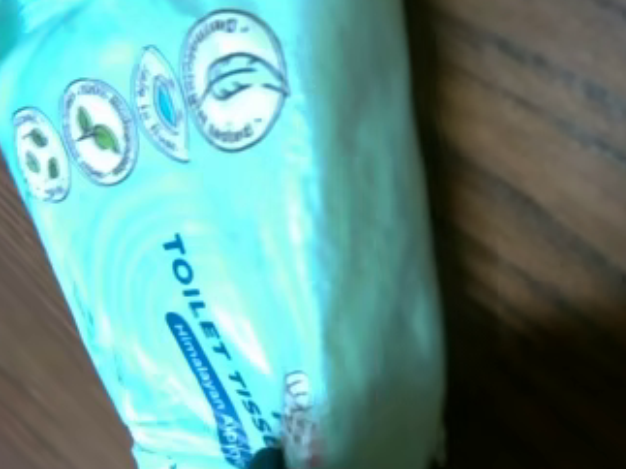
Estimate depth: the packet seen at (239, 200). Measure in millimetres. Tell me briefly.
Looks like 85 millimetres.
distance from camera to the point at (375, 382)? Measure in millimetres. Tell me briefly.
Looks like 77 millimetres.
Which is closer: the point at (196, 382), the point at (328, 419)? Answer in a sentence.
The point at (328, 419) is the nearer one.
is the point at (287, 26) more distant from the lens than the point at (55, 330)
No
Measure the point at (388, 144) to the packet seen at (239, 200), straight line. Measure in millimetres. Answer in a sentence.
It's about 22 millimetres.
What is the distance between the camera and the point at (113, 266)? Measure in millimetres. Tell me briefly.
Depth: 107 millimetres.
